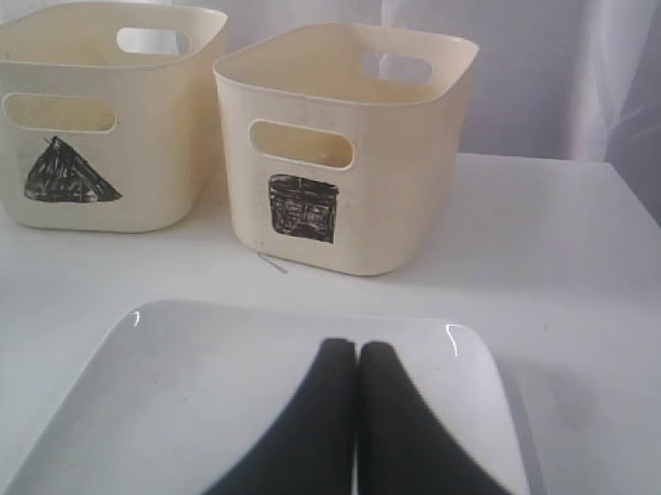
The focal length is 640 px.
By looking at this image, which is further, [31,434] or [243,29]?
[243,29]

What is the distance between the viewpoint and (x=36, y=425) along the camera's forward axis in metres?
0.381

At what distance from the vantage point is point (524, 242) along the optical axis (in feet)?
1.881

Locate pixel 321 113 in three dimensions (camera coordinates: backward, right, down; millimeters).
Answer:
(-430, -6, -92)

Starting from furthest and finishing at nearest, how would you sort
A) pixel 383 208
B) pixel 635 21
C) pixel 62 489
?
pixel 635 21
pixel 383 208
pixel 62 489

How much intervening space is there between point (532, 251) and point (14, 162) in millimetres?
435

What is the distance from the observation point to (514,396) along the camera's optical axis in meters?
0.404

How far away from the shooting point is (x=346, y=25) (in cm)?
64.5

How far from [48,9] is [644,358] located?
0.597 meters

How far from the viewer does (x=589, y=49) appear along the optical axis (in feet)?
2.395

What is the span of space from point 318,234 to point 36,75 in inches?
9.15

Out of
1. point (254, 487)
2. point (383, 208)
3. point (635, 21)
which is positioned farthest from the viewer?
point (635, 21)

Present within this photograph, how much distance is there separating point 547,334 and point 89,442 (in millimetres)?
306

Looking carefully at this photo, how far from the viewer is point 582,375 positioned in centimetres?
42.1

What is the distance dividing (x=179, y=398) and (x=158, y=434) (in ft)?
0.092

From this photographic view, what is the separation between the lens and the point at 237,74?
0.513m

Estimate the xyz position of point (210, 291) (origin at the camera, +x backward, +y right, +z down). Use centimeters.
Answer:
(-50.0, -9.3, 3.4)

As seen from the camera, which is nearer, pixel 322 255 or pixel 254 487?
pixel 254 487

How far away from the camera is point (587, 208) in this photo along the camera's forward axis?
0.633m

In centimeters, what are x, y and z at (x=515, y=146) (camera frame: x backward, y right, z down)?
(-79.8, 23.5, -12.8)

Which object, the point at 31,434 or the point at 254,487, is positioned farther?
the point at 31,434

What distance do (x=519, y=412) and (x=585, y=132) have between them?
1.618 ft

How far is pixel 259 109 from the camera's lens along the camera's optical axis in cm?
44.5
